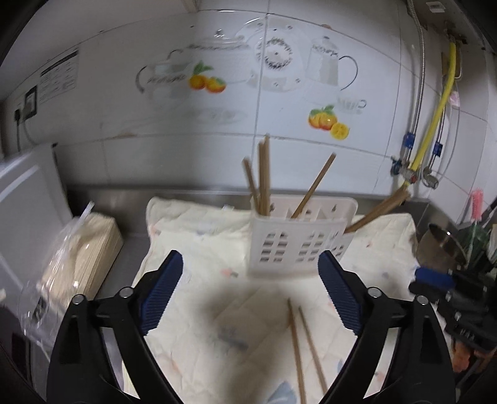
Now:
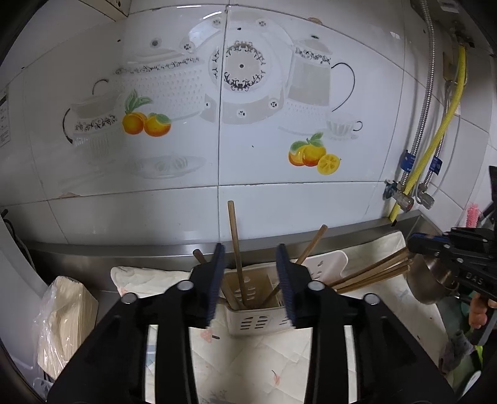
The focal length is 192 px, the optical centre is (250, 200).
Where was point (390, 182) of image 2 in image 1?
[396, 159]
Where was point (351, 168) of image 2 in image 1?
[358, 138]
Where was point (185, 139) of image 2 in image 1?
[234, 98]
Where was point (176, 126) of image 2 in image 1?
[229, 88]
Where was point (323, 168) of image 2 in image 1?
[336, 133]
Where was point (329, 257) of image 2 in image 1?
[341, 203]
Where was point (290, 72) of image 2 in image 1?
[309, 60]
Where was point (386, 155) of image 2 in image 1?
[390, 133]
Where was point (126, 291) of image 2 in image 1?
[156, 229]
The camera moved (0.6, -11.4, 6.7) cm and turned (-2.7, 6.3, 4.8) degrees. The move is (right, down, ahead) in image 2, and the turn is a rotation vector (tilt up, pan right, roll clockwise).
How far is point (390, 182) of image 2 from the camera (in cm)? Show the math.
Same point in image 1: (396, 159)
Lens distortion: too large to triangulate
Depth ≈ 34.6 cm
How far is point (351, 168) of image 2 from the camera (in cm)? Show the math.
Same point in image 1: (358, 138)
Lens distortion: too large to triangulate
Depth ≈ 30.5 cm
